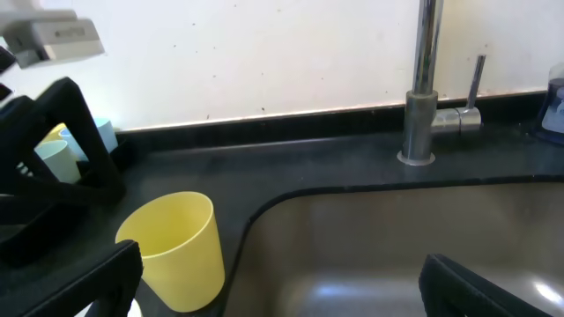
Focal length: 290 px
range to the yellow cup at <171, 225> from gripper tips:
7.9 in
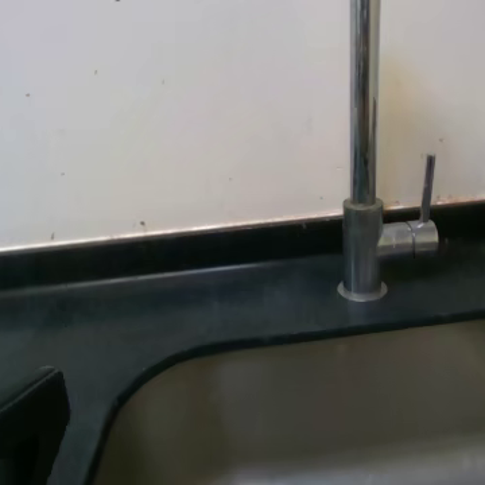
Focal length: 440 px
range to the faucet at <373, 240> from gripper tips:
13.1 in
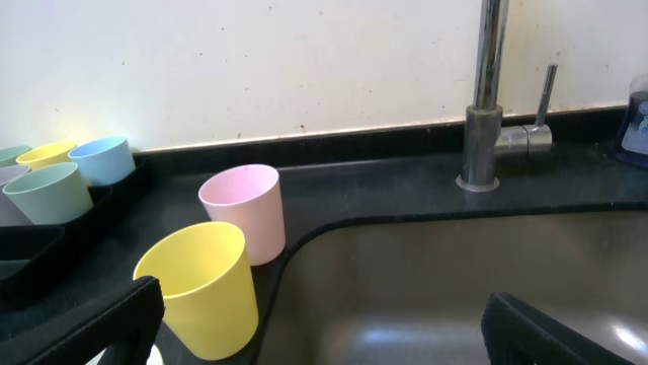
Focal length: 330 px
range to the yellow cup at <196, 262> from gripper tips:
7.9 in
